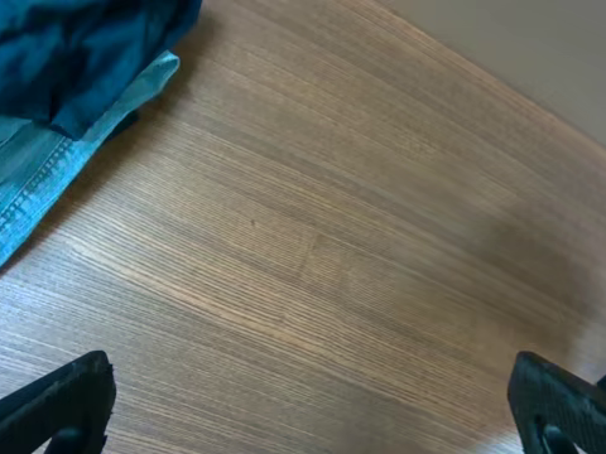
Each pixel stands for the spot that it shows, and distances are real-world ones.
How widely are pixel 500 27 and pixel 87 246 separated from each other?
17.63 inches

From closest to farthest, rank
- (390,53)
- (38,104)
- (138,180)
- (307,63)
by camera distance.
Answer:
(38,104) → (138,180) → (307,63) → (390,53)

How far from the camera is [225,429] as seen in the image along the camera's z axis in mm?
287

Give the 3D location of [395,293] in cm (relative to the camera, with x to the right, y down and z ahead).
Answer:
(8.1, 5.8, 35.7)

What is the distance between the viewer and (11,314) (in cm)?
26.9

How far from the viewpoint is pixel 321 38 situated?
413mm

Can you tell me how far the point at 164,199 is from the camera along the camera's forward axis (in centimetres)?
32.0

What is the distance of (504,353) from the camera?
1.226 feet

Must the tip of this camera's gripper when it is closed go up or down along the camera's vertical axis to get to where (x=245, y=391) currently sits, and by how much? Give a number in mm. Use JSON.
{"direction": "down", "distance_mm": 86}

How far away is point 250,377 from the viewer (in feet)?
0.990

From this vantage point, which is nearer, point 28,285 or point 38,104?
point 38,104

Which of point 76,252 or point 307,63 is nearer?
point 76,252

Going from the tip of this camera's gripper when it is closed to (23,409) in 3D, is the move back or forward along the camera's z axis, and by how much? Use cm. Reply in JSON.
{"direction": "back", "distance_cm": 2.7}

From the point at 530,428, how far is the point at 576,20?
1.475 feet

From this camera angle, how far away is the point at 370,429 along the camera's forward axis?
0.317 meters

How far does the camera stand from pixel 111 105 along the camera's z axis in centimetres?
27.5

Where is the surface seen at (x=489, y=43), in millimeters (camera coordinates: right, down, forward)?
(207, -204, 447)

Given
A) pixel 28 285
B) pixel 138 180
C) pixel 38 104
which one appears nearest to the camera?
pixel 38 104

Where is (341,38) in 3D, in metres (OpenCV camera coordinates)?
(0.040, -0.195, 0.421)

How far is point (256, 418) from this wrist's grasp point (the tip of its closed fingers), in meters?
0.228

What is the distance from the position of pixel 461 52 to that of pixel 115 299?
444 mm

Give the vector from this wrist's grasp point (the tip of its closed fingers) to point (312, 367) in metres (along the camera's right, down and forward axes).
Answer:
(0.006, 0.075, 0.222)

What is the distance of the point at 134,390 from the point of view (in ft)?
0.910

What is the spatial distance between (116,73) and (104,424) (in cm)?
24.4

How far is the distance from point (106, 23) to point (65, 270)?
6.56 inches

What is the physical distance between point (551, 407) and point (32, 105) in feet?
0.939

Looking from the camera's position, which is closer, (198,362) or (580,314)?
(198,362)
